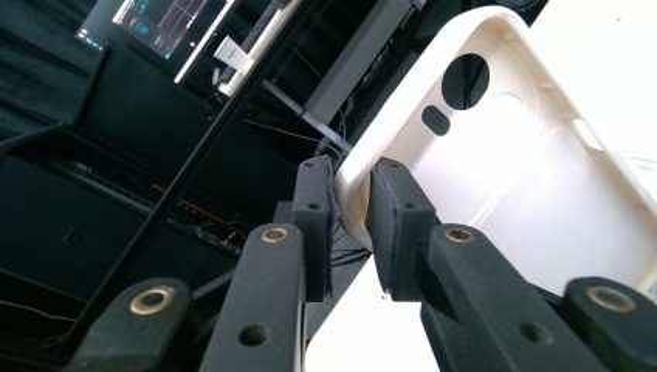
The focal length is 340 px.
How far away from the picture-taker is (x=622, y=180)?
12.4cm

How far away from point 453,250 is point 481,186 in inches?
2.45

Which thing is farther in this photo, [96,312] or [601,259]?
[96,312]

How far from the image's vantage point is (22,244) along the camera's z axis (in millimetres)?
952

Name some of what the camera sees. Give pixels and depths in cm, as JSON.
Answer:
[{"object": "case", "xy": [502, 155], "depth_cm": 11.9}]

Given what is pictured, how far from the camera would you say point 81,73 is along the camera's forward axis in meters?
1.446

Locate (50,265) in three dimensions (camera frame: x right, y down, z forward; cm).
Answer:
(-82.4, 23.7, 99.0)

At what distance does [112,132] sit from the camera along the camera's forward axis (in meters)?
1.389

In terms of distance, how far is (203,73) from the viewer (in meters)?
1.388

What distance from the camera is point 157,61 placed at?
123.7cm

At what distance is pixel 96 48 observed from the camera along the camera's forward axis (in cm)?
120.8

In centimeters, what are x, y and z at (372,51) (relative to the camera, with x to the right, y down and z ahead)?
(20.6, -61.8, 154.7)

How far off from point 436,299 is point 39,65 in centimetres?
186.9

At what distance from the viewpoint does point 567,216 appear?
0.430 feet

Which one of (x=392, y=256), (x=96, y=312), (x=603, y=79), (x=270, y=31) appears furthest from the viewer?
(x=270, y=31)

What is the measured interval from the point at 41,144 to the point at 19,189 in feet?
1.047

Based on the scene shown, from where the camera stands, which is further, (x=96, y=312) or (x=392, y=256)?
(x=96, y=312)

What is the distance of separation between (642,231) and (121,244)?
1255mm
